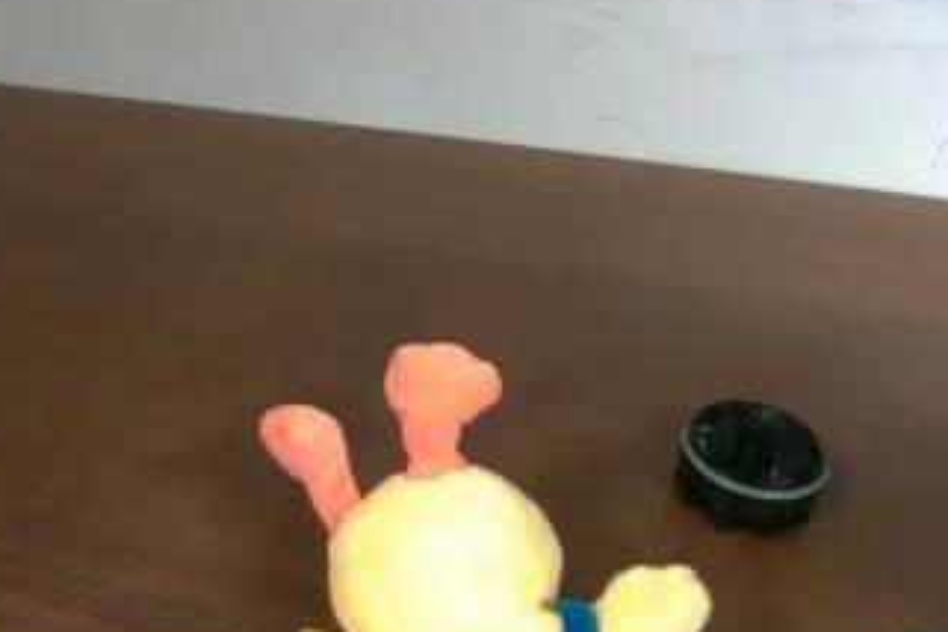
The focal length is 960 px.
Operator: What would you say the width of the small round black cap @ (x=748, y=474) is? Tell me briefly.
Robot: The breadth of the small round black cap @ (x=748, y=474) is about 51 mm.
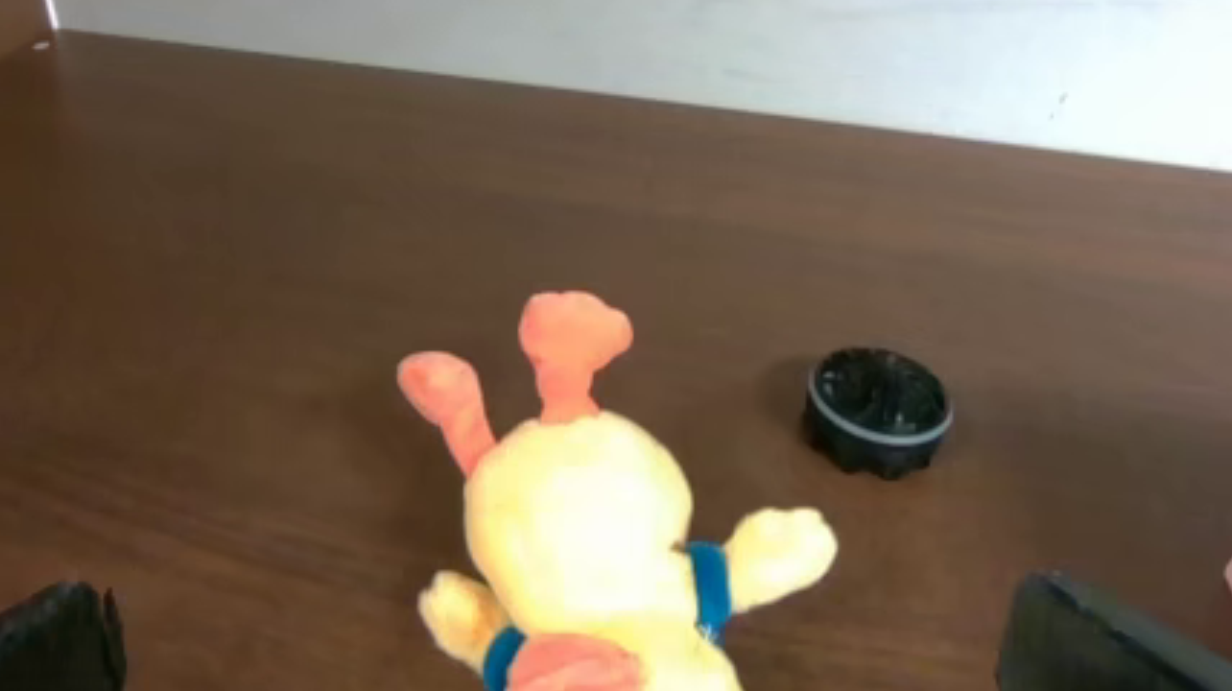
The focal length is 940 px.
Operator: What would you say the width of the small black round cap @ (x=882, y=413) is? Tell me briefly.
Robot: The breadth of the small black round cap @ (x=882, y=413) is about 51 mm.
